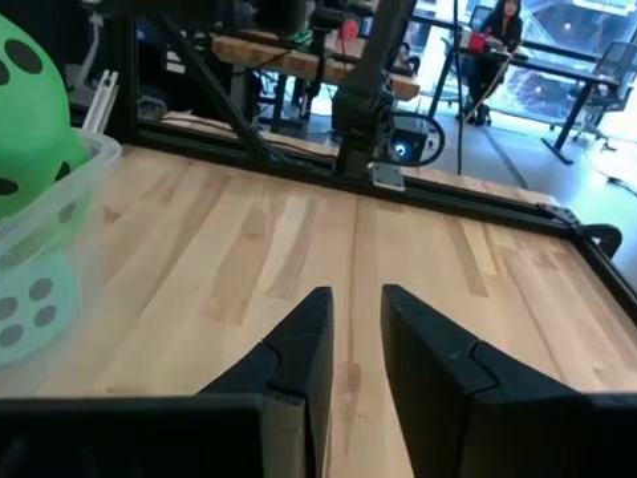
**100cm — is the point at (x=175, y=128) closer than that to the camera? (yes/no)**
yes

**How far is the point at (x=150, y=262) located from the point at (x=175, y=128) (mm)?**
340

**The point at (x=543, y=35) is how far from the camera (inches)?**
166.6

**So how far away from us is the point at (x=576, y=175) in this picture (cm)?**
388.7

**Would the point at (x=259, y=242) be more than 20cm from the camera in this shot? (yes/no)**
yes

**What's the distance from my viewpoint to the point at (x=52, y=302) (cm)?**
31.9

